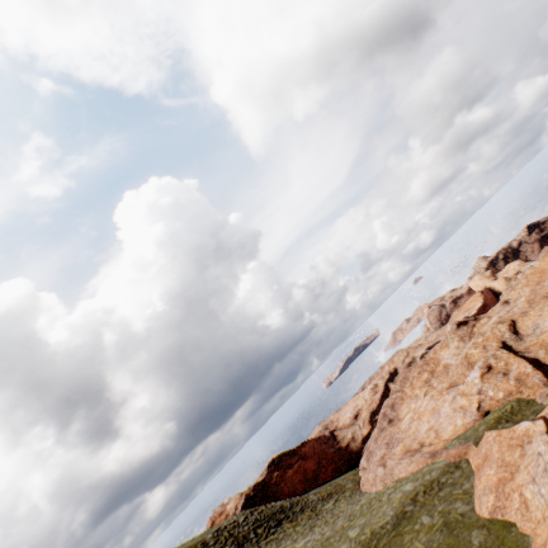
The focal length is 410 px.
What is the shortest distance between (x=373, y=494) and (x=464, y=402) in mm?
12141

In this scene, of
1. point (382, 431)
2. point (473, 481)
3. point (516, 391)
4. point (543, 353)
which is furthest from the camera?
point (382, 431)

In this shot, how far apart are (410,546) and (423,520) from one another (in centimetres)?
242

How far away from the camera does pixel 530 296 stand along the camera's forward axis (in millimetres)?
46314

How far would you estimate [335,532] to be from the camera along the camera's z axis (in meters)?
32.2

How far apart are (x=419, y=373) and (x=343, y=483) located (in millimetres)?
21530

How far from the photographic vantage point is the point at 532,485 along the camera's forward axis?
1761 cm

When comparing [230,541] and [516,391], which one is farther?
[230,541]

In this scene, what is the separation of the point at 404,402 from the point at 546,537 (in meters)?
41.4

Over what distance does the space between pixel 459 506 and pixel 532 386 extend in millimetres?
14617

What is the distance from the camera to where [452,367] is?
52.8 meters

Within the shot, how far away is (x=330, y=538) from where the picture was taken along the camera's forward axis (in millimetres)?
31309

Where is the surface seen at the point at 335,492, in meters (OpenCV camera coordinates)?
(7.12, 24.13, 44.97)

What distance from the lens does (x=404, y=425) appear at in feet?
149

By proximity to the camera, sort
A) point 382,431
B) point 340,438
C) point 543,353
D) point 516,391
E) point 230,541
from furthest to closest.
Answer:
point 340,438 → point 382,431 → point 230,541 → point 543,353 → point 516,391

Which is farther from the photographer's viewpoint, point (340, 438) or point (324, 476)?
point (340, 438)

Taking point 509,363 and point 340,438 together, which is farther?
point 340,438

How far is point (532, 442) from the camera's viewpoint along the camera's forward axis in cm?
2075

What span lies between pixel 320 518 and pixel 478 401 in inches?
740

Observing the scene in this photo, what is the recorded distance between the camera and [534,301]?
44595 millimetres

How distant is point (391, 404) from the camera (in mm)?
57428

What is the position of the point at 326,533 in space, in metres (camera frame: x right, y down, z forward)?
(4.57, 21.23, 33.58)

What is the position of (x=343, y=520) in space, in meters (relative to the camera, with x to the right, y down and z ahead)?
(6.08, 20.79, 34.34)
